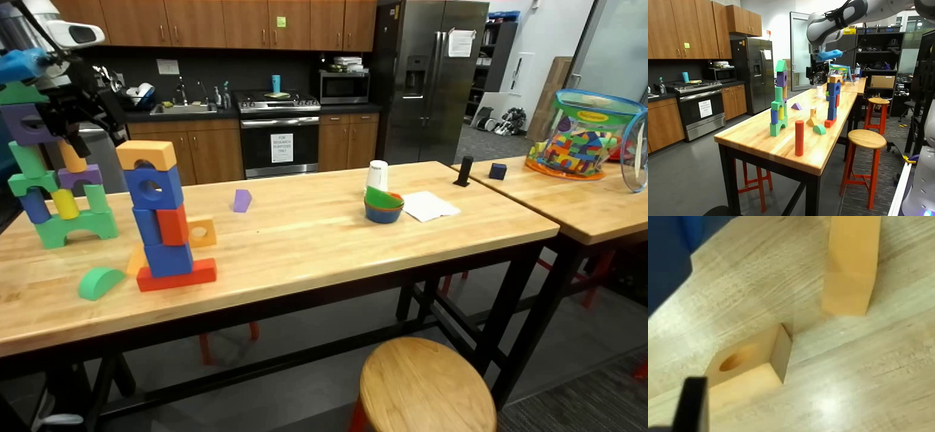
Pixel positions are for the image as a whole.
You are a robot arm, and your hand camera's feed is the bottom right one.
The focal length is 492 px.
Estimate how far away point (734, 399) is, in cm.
40.4
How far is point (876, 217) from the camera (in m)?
0.38
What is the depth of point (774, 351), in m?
0.40
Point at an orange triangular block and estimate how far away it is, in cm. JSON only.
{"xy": [851, 254], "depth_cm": 36.9}
